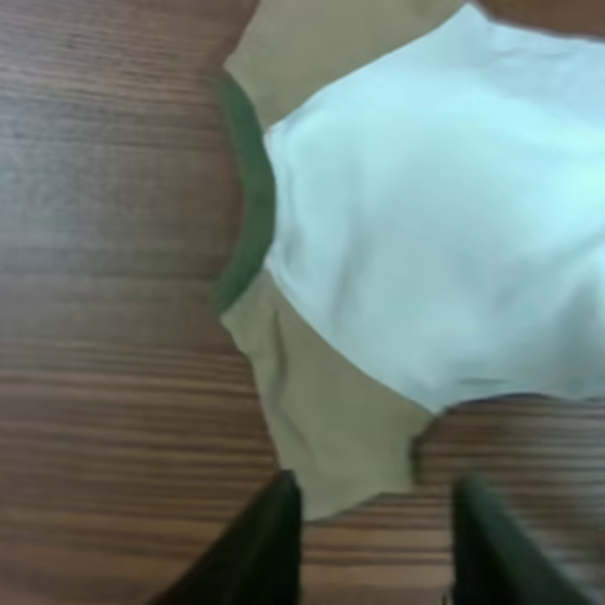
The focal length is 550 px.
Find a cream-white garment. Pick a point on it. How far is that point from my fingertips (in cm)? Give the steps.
Where the fingertips would meet: at (376, 496), depth: about 9.5 cm
Cream-white garment: at (568, 210), depth: about 32.0 cm
Ahead = object depth - fingertip depth = 32.0 - 9.5 = 22.5 cm
Right of the fingertips: about 11.1 cm
Down from the fingertips: about -8.8 cm
Distance = sqrt(ahead^2 + right^2 + down^2) = sqrt(22.5^2 + 11.1^2 + (-8.8)^2) = 26.6 cm
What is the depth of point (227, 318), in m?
0.288
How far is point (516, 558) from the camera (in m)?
0.064
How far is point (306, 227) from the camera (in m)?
0.291
